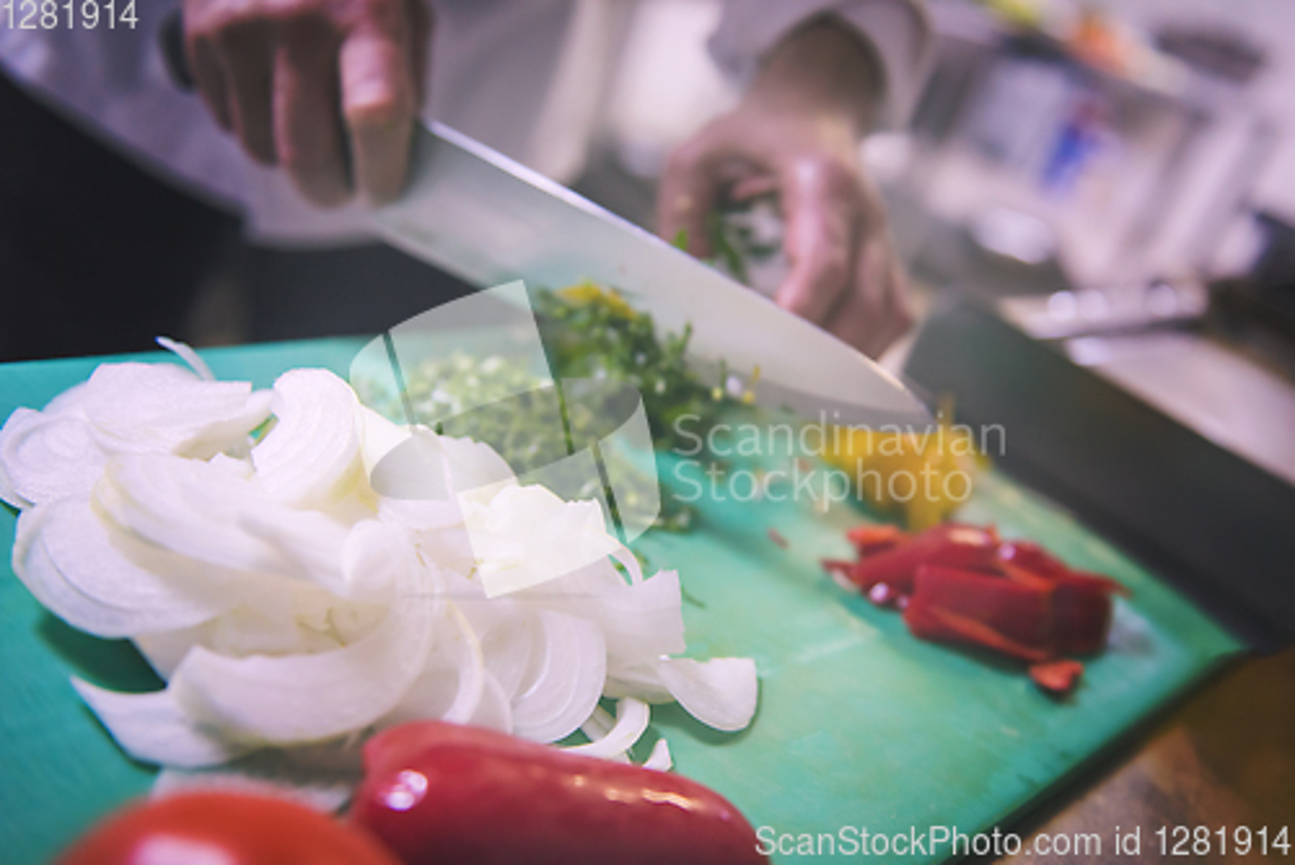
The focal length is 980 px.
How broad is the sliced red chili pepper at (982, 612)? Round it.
0.02 metres.
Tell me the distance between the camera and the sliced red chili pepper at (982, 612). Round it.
0.33 metres.
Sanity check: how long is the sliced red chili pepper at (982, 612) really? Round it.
0.05 metres.
